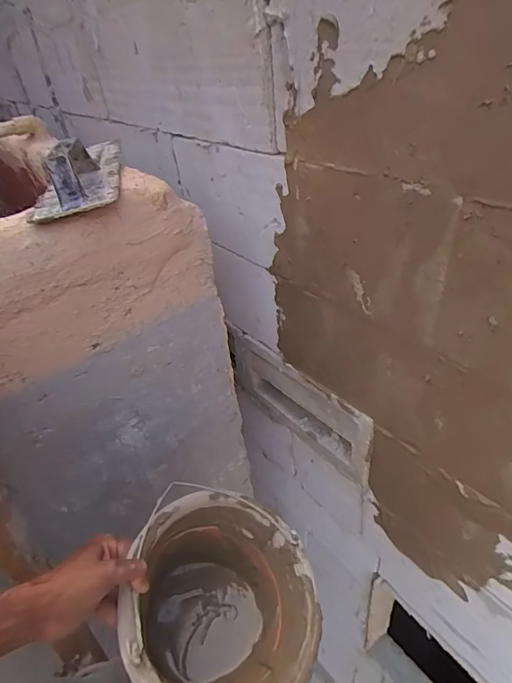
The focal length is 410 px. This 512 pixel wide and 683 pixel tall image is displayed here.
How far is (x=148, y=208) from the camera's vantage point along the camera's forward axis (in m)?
0.564

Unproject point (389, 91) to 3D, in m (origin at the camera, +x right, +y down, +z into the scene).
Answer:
(0.138, -0.258, 0.426)

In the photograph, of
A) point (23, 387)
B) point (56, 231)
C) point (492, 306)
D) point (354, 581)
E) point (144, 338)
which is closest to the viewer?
point (492, 306)

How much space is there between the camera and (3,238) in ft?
1.645

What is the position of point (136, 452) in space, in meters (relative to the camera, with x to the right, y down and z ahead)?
(-0.221, 0.206, 0.765)

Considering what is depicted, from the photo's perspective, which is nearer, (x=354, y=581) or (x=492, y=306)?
(x=492, y=306)

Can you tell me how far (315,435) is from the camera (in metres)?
0.882

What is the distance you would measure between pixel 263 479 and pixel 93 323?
0.785 m

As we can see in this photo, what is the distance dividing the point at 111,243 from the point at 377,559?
882mm

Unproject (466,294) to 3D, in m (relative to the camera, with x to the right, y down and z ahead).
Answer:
(0.234, -0.052, 0.459)

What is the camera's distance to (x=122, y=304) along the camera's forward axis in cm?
60.4

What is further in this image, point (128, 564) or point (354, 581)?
point (354, 581)

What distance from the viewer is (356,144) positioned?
47.8 cm

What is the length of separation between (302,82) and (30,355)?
0.498 metres

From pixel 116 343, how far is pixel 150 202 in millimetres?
215

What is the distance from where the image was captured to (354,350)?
26.21 inches

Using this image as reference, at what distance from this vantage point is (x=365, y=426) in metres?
0.724

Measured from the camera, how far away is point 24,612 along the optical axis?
41.7cm

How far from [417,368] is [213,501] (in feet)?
1.122

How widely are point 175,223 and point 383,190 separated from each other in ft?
0.937

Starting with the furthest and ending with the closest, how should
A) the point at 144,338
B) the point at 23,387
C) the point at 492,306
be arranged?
the point at 144,338 → the point at 23,387 → the point at 492,306

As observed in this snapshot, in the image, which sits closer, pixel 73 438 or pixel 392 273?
pixel 392 273

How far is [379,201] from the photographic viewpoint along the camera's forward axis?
0.495 meters
